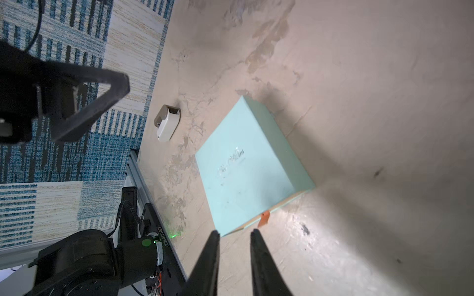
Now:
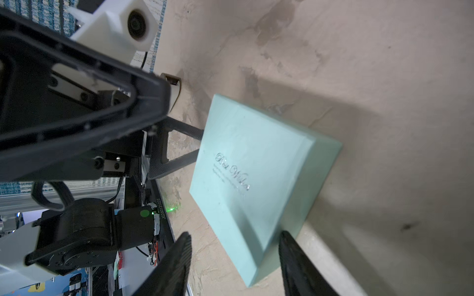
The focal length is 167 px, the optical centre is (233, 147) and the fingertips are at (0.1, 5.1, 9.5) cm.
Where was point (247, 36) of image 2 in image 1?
[239, 68]
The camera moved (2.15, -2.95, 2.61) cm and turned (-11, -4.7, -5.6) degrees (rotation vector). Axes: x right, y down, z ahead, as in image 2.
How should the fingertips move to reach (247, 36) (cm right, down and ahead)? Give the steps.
Same point in image 1: (239, 68)
Lens distortion: small
Without the rotation = (239, 68) rotated by (11, 4.7, 5.6) degrees = (265, 25)
Shift in x = 265 - 247 = 18 px
Pixels from centre = 265 - 233 = 32 px
Depth = (focal length * move right - pixels from centre * move ahead) / shift = (167 * 2.15 - 32 * 2.61) / 18 = (359.05 - 83.52) / 18 = 275.53 / 18 = 15.3 cm
Right of the camera ~ 1.3 cm
Down from the camera ~ -9.5 cm
Offset = (right, down, depth) - fingertips = (1.3, -9.5, 15.3) - (0.1, 5.1, 9.5) = (1.2, -14.6, 5.8) cm
Would the fingertips close on that exact spot? no
